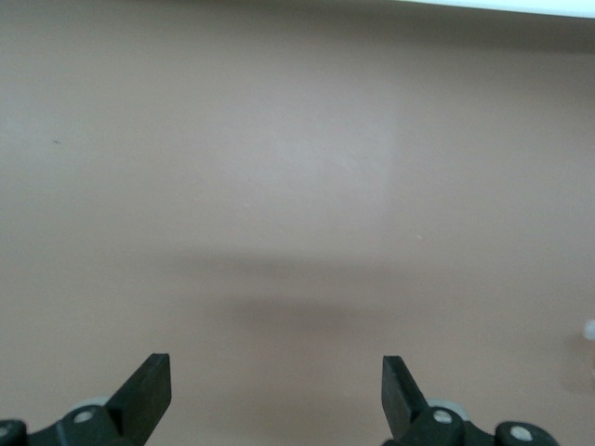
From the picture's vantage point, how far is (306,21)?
1.762 ft

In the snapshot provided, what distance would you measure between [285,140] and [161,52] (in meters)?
0.232

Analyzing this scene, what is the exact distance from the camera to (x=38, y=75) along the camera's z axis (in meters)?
0.550

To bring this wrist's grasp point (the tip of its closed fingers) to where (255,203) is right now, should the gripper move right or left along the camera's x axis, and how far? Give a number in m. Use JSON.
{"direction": "left", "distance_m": 0.060}

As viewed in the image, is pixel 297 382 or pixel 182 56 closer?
pixel 182 56

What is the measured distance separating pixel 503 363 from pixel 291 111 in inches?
20.88

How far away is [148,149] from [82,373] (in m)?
0.388

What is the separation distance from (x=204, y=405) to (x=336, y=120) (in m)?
0.512

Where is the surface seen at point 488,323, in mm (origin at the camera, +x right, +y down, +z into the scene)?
(304, 157, 579)

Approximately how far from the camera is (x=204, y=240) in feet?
1.876

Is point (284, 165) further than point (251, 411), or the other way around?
point (251, 411)

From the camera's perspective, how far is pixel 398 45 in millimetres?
539

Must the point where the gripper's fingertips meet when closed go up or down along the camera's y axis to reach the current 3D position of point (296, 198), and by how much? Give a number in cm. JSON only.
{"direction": "up", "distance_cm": 10.7}

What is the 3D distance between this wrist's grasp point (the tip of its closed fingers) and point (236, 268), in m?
0.421

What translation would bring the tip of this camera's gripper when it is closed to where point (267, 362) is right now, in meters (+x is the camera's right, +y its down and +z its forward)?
(-0.044, 0.161, 0.426)

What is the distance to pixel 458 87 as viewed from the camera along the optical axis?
544mm

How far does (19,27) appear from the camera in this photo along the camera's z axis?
0.543m

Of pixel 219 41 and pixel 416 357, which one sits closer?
pixel 219 41

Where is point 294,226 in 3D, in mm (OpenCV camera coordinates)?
(-10, -1, 568)

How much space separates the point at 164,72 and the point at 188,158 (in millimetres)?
134

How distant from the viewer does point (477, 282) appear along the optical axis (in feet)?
1.880

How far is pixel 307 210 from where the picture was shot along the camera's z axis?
22.25 inches

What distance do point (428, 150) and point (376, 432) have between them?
47.1cm

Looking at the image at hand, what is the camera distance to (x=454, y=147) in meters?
0.553

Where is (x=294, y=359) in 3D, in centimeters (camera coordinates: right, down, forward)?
(-1.0, 21.6, 58.9)
